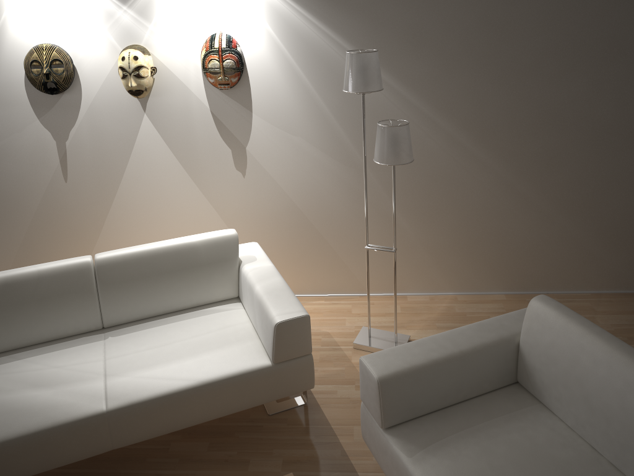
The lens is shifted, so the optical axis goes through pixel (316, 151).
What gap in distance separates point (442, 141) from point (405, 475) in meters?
1.95

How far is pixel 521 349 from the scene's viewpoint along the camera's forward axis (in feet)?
7.04

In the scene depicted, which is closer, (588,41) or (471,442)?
(471,442)

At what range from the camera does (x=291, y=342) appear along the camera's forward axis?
2.39m

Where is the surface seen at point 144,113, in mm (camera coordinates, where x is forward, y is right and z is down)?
(3408, -1084, -239)

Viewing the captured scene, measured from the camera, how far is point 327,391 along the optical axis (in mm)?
2756

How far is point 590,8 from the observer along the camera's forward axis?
10.1 feet

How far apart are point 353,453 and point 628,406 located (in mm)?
1166

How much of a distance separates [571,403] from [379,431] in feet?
2.26

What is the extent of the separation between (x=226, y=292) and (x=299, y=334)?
640mm

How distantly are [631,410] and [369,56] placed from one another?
174cm

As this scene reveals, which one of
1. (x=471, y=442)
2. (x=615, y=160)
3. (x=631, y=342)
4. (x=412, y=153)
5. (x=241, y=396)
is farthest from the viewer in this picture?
(x=615, y=160)

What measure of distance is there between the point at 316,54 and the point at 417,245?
54.5 inches

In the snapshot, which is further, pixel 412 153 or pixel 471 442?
pixel 412 153

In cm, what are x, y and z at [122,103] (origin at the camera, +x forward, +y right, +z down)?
(340, -122, -30)

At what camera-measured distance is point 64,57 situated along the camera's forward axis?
331 cm

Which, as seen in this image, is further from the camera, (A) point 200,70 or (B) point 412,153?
(A) point 200,70

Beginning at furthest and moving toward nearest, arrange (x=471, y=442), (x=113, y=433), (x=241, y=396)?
(x=241, y=396) > (x=113, y=433) > (x=471, y=442)

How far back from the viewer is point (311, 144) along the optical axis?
134 inches

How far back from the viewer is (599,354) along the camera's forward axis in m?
1.85

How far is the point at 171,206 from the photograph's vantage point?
11.7ft

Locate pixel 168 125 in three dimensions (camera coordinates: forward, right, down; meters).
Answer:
(3.42, -0.94, -0.16)

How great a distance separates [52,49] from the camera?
3.30m
